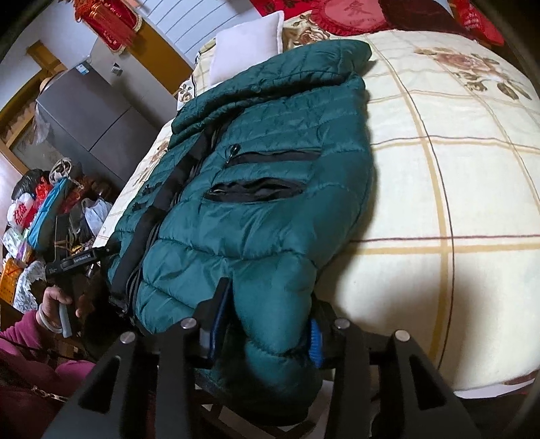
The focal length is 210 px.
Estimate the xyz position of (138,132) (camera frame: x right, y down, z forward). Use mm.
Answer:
(-964, -777, 1286)

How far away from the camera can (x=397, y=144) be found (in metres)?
0.137

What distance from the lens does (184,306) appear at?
0.137 m

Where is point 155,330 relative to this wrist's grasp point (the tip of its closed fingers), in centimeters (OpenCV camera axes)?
(-8.9, 4.6, 1.3)

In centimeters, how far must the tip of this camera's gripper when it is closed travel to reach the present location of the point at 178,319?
6.6

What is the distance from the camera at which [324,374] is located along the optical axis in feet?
0.303

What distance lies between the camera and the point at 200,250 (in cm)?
15.7

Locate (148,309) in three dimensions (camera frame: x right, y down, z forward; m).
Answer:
(-0.099, 0.069, 0.155)

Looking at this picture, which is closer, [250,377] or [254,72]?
[250,377]

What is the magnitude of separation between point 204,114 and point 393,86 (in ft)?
1.069

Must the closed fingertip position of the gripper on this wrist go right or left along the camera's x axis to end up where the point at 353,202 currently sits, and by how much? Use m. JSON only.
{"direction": "right", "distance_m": 0.051}

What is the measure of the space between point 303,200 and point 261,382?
9.4cm

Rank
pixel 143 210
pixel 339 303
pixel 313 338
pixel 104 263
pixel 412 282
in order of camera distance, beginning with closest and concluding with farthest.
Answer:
1. pixel 313 338
2. pixel 412 282
3. pixel 339 303
4. pixel 143 210
5. pixel 104 263

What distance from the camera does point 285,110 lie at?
22.4cm

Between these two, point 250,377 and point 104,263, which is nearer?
point 250,377

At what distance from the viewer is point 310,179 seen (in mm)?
132

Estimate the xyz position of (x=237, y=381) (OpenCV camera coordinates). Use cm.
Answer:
(-1.0, 6.9, 7.6)

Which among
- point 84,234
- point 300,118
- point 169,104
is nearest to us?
point 300,118

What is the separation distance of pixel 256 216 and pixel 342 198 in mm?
53

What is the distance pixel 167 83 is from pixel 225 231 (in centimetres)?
174.4

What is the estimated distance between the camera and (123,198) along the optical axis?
66.3 cm

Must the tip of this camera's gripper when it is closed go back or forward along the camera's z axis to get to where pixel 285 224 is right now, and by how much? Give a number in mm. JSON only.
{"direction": "back", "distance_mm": 26}

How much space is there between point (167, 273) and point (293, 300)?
5.04 inches

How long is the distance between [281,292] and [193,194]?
162 mm

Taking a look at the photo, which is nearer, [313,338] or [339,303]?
[313,338]

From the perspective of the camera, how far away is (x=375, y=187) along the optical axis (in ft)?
0.442

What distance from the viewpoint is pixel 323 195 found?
10.9 centimetres
